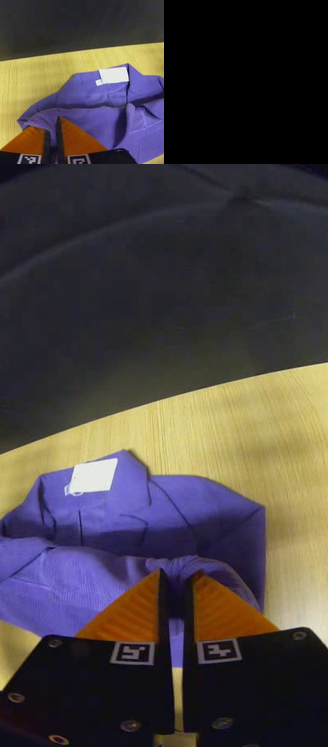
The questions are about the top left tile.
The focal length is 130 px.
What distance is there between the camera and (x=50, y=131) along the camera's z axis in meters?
0.123

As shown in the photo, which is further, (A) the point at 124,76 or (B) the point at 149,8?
(A) the point at 124,76

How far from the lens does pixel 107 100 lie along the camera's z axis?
0.339m

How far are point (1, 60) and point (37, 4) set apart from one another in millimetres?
262

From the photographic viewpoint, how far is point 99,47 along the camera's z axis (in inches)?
16.01

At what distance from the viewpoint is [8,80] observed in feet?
1.112

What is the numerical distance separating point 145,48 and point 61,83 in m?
0.345

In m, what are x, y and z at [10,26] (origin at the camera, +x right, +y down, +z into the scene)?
(-0.144, -0.130, 0.220)

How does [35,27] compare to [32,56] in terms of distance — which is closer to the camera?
[35,27]

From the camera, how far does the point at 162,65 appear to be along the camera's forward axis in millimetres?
426

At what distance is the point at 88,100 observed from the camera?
1.094 ft

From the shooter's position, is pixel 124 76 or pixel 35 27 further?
pixel 124 76

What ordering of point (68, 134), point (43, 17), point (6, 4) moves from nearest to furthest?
point (68, 134)
point (6, 4)
point (43, 17)

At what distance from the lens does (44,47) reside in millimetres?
338

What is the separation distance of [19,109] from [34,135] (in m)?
0.236

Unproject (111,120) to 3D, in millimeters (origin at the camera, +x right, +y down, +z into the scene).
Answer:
(58, 81, 230)

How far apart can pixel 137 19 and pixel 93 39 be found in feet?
0.474

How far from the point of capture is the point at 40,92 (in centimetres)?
33.5

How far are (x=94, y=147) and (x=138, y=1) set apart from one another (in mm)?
300

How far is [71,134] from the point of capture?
0.378 feet

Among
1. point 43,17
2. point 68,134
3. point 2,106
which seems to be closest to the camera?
point 68,134

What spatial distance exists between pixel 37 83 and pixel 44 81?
0.023 m

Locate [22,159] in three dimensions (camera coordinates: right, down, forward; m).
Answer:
(-0.034, 0.060, 0.066)
